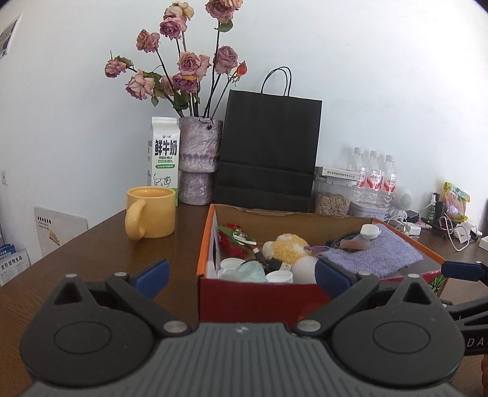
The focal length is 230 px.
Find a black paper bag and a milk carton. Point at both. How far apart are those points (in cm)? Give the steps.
Black paper bag: at (270, 135), depth ≈ 57.4 cm
Milk carton: at (163, 143), depth ≈ 53.1 cm
Gap in the image plane ≈ 27.0 cm
Depth gap = 57.4 - 53.1 = 4.3 cm
Distance = √(gap in the image plane² + depth gap²) = √(27.0² + 4.3²) = 27.3 cm
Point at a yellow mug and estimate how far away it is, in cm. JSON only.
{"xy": [151, 210], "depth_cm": 36.9}
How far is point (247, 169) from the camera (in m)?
0.595
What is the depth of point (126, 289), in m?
0.078
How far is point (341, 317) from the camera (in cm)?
6.2
